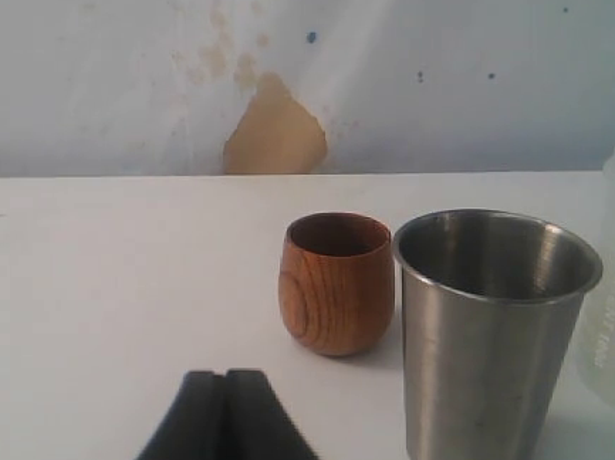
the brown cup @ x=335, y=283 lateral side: Right.
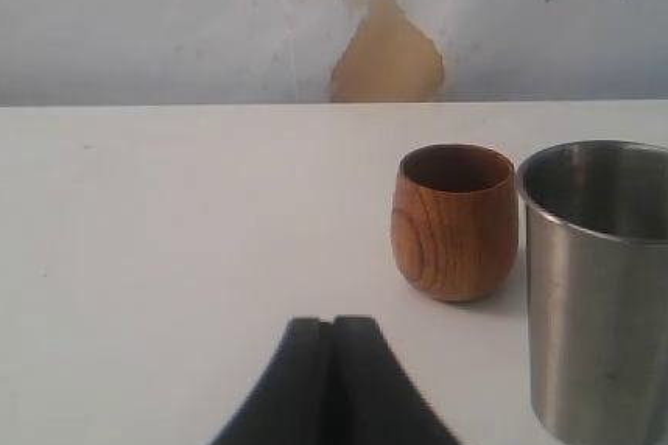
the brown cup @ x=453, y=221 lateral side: Right.
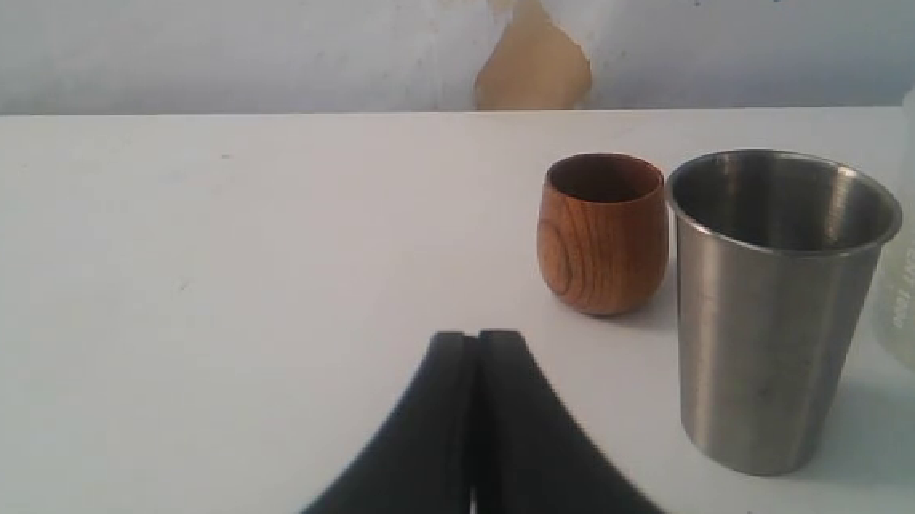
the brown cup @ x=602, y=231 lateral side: Right.
